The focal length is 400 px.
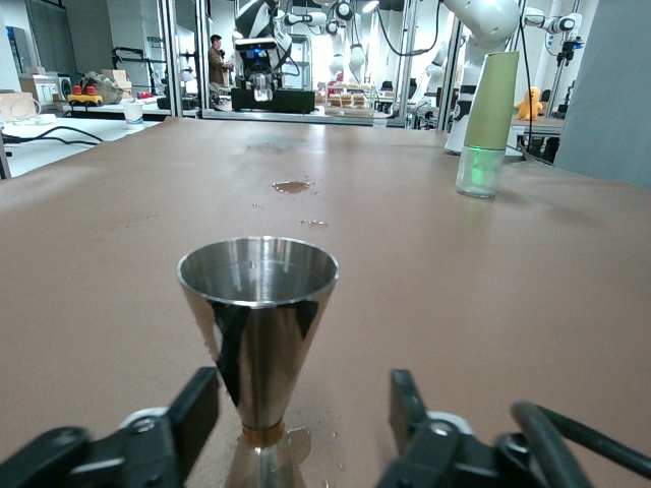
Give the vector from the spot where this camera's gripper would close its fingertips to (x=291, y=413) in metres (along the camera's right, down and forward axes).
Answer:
(-0.010, 0.030, 0.055)

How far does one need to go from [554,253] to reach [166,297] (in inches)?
16.77

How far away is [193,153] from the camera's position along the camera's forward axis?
3.084 feet

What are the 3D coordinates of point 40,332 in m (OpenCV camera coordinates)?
(-0.200, 0.059, 0.271)

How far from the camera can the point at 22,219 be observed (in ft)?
1.545

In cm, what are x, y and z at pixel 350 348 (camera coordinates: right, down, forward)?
(1.5, 7.0, 27.7)

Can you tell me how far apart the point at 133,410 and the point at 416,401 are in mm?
163

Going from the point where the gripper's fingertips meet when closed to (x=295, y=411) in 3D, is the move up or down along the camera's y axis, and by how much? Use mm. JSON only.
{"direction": "down", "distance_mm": 29}

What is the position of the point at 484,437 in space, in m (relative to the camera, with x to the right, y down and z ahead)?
(0.084, 0.102, 0.210)

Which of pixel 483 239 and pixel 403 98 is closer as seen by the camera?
pixel 483 239

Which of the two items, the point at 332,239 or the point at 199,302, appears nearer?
the point at 199,302

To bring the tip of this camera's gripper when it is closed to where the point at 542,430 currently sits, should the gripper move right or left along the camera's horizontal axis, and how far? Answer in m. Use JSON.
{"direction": "right", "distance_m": 0.058}

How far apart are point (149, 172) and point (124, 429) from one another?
0.710 meters

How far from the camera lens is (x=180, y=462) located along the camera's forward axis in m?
0.117

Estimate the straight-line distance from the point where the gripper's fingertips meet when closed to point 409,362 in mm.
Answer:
121

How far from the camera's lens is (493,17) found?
0.917m

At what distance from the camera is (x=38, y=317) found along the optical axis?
0.287m

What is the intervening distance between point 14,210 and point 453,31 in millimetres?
1723

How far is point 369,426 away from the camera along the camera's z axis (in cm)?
21.3

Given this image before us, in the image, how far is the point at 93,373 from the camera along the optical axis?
0.781 feet

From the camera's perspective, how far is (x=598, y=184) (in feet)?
2.783

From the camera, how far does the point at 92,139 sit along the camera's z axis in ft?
3.470

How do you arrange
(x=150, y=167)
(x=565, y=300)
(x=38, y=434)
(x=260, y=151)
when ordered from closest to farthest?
(x=38, y=434)
(x=565, y=300)
(x=150, y=167)
(x=260, y=151)

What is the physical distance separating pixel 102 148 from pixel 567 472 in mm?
1071

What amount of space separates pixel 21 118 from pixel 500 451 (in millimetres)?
1790

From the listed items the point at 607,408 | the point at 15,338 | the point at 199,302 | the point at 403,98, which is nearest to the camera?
the point at 199,302

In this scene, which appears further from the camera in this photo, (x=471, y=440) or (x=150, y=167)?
(x=150, y=167)
